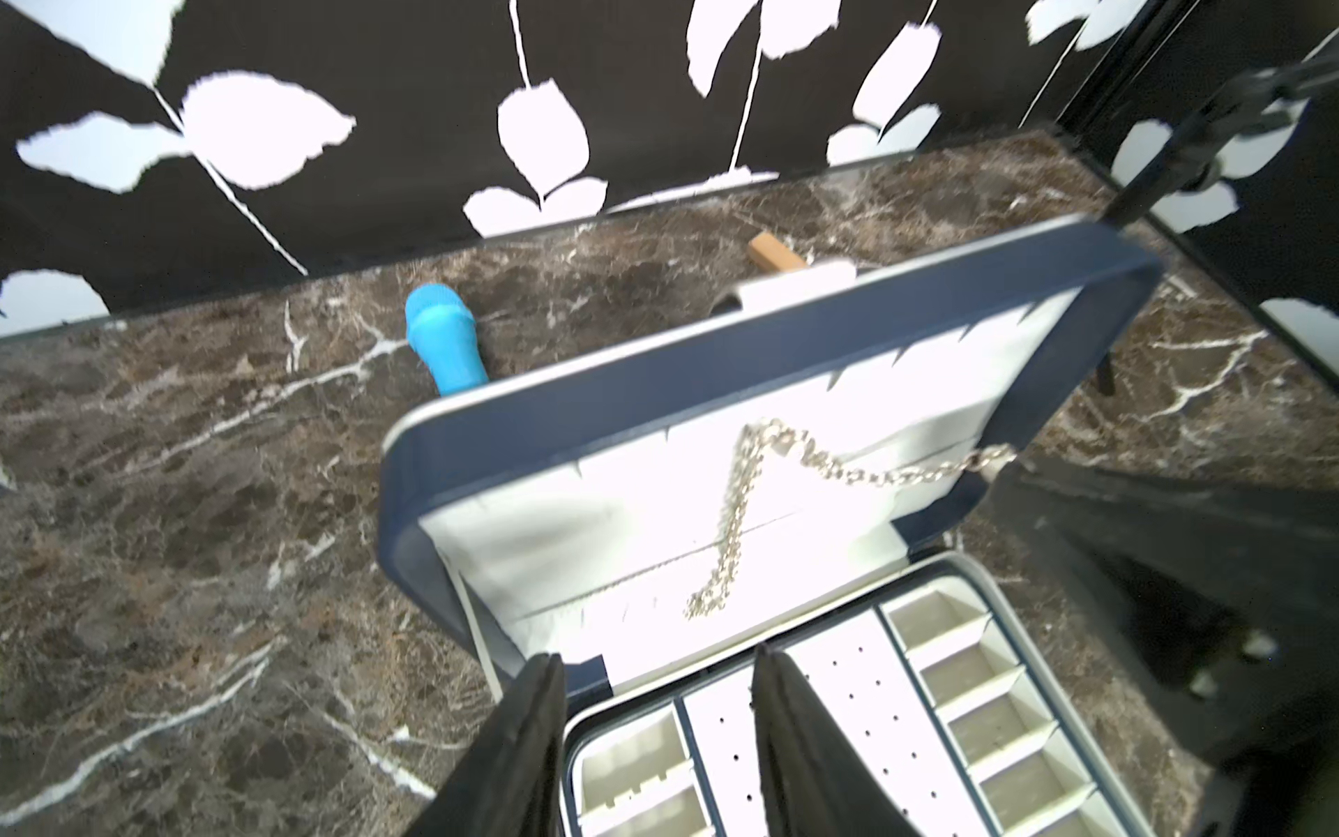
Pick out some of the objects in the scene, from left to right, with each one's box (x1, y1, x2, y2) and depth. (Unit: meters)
1. blue plastic bottle: [405, 284, 487, 395], 0.341 m
2. white cylindrical object: [712, 259, 857, 314], 0.131 m
3. wooden block: [748, 232, 808, 273], 0.424 m

